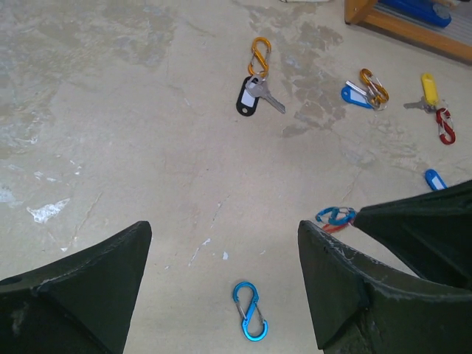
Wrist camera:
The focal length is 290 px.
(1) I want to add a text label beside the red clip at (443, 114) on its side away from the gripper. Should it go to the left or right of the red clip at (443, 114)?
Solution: right
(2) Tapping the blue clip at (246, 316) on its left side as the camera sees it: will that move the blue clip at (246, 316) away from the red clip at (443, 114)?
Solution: no
